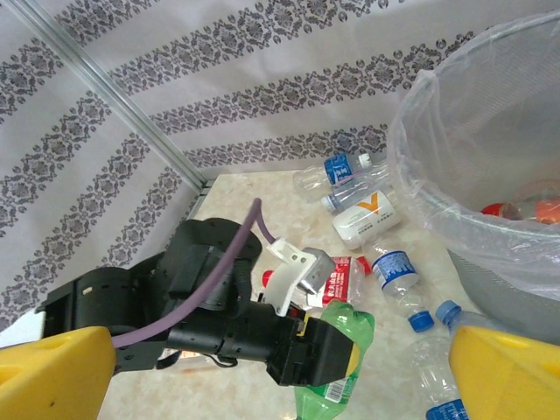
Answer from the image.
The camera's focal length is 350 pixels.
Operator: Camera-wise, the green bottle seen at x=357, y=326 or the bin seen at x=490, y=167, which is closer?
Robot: The green bottle
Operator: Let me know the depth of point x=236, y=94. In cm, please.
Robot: Around 71.0cm
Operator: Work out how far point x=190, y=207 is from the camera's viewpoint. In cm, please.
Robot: Around 104.3cm
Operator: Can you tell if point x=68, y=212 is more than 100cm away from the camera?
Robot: No
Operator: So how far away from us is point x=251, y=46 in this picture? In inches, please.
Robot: Around 23.5in
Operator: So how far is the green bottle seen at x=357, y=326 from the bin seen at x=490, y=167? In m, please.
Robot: Around 0.291m
